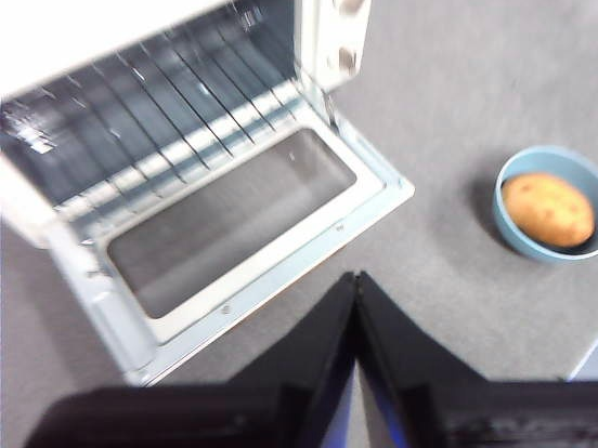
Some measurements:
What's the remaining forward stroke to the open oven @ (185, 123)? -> 38.1 cm
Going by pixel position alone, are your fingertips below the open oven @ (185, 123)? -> Yes
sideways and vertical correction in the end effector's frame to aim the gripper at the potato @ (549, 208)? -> Right by 18.7 cm; down by 11.3 cm
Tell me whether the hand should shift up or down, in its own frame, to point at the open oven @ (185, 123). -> Down
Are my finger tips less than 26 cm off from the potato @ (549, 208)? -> No
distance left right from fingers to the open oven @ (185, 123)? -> Left by 17.1 cm
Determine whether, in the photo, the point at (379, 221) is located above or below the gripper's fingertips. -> Above
